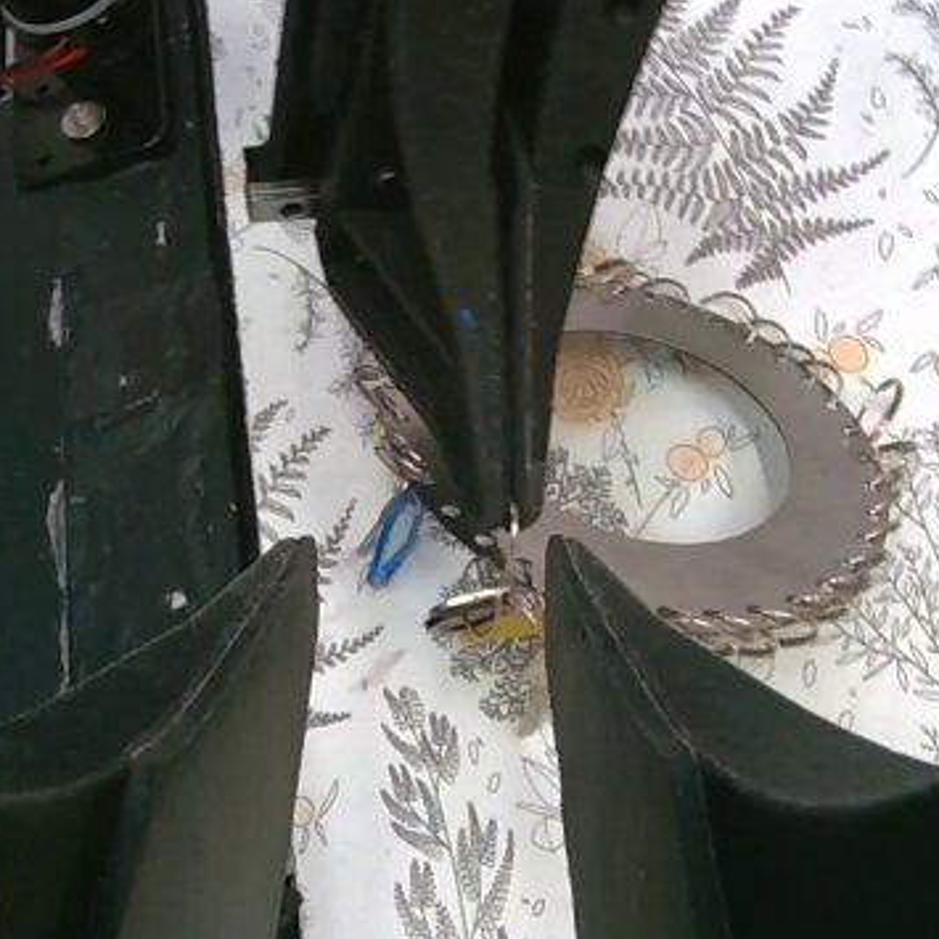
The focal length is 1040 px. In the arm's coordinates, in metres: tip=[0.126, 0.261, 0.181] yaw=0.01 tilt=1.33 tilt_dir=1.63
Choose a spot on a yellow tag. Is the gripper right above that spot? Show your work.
Yellow tag: pixel (493, 628)
Going straight down, the gripper lands at: (562, 745)
Gap right in the image ≈ -0.017 m
Gap up in the image ≈ 0.032 m
Image right, in the arm's axes = (cos(yaw), sin(yaw)) = (cos(0.01), sin(0.01)) = (1.000, 0.010)
Image up, in the arm's axes = (-sin(yaw), cos(yaw)) = (-0.010, 1.000)
Move = gap right × image right + gap up × image up = -0.017 × (1.000, 0.010) + 0.032 × (-0.010, 1.000) = (-0.017, 0.032) m
New position = tip + move = (0.126, 0.261) + (-0.017, 0.032) = (0.109, 0.293) m
Length of the move = √((-0.017)² + 0.032²) = 0.036 m
Lined up (within 0.02 m)? 0.036 ≥ 0.02, so no
